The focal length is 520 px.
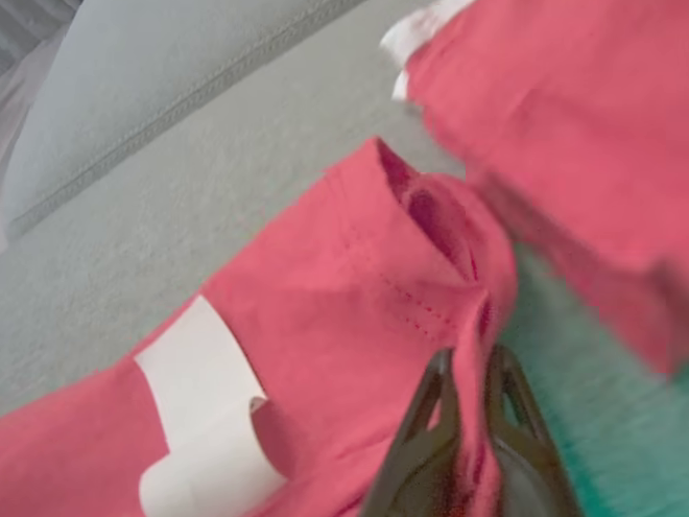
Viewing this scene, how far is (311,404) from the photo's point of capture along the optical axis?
0.11 meters

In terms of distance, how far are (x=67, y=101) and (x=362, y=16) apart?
384 millimetres

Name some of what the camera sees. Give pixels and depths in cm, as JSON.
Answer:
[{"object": "garment", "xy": [7, 510], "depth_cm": 13.5}]

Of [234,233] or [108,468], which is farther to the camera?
[234,233]

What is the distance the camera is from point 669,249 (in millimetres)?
66

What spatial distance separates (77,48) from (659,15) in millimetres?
687

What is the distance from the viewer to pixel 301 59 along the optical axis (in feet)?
0.94

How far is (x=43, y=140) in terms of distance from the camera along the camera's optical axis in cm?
55.5

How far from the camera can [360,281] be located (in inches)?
4.31

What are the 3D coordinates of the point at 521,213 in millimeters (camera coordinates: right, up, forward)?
(41, 11, 118)

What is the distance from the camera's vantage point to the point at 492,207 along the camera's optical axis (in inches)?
4.95

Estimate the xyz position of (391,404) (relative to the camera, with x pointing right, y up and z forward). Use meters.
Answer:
(0.009, -0.030, 0.104)

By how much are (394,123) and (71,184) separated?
16.07 inches

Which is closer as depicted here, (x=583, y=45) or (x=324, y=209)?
(x=583, y=45)

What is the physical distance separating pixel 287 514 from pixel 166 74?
0.46 meters

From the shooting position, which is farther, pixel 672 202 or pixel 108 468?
pixel 108 468

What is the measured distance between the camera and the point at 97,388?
0.460 feet

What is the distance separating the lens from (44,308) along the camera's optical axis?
24.1cm
